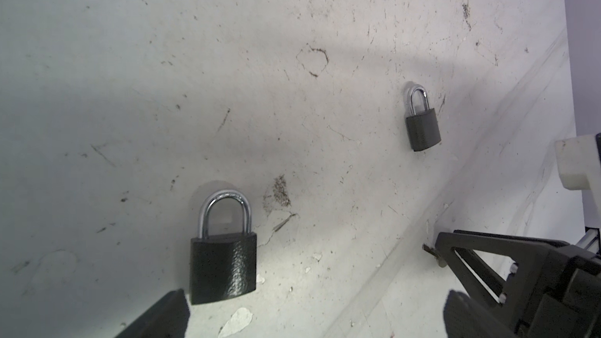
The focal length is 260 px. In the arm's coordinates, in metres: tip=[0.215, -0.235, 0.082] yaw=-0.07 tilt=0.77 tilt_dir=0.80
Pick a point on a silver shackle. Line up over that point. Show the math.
Silver shackle: at (225, 193)
Where the gripper would land: (260, 269)
Offset right in the image ≈ -0.019 m
Offset up in the image ≈ 0.038 m
Image right, in the arm's axes = (cos(yaw), sin(yaw)) = (cos(-0.07), sin(-0.07)) = (0.998, -0.070)
Image up, in the arm's axes = (-sin(yaw), cos(yaw)) = (0.070, 0.998)
Move = offset right * image right + offset up * image up = -0.019 * (0.998, -0.070) + 0.038 * (0.070, 0.998) = (-0.016, 0.039) m
New position = tip + move = (0.215, -0.235) + (-0.016, 0.039) = (0.199, -0.196) m
Distance to move = sqrt((-0.016)^2 + 0.039^2) = 0.042 m
Lined up already (within 0.02 m)? 0.042 >= 0.02, so no
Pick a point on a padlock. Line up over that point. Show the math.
Padlock: at (223, 255)
Where the gripper would land: (260, 269)
Offset right in the image ≈ -0.021 m
Offset up in the image ≈ 0.010 m
Image right, in the arm's axes = (cos(yaw), sin(yaw)) = (cos(-0.07), sin(-0.07)) = (0.998, -0.070)
Image up, in the arm's axes = (-sin(yaw), cos(yaw)) = (0.070, 0.998)
Move = offset right * image right + offset up * image up = -0.021 * (0.998, -0.070) + 0.010 * (0.070, 0.998) = (-0.020, 0.011) m
New position = tip + move = (0.215, -0.235) + (-0.020, 0.011) = (0.195, -0.224) m
Distance to move = sqrt((-0.020)^2 + 0.011^2) = 0.023 m
Lined up already (within 0.02 m)? 0.023 >= 0.02, so no
